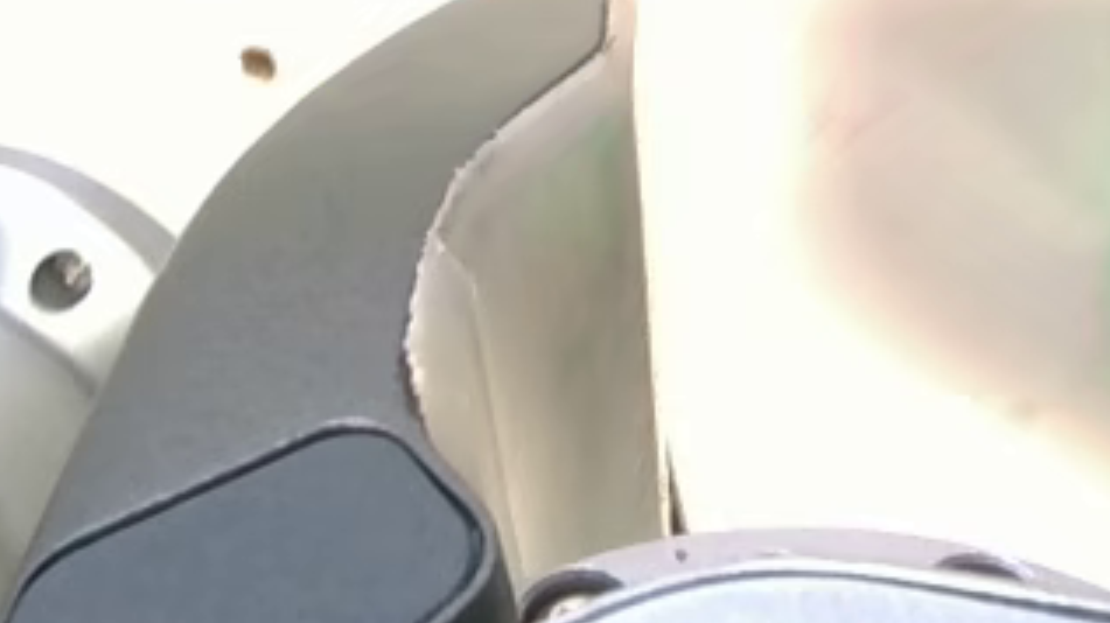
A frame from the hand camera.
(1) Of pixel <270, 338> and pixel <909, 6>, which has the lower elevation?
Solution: pixel <909, 6>
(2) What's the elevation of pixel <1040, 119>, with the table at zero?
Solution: 0 millimeters
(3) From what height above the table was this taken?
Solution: 196 millimeters
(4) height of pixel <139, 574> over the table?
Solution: 157 millimeters
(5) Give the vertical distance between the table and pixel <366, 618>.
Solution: 157 millimeters
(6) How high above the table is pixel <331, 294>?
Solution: 138 millimeters
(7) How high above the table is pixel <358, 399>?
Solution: 145 millimeters
